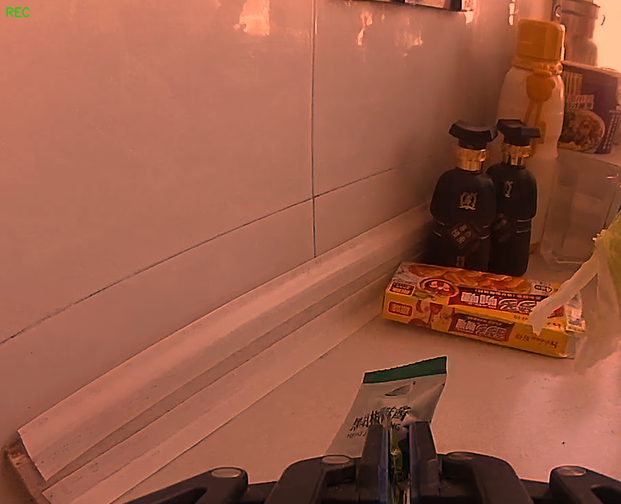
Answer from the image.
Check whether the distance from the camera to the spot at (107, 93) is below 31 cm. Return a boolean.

True

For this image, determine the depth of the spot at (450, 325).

34.1 cm

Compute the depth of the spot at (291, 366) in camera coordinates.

32.0 cm

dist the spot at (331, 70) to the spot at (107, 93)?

14.6 cm

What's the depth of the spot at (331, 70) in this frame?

29.9 cm

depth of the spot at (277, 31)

26.1 cm

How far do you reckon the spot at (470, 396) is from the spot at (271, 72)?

22.6 cm

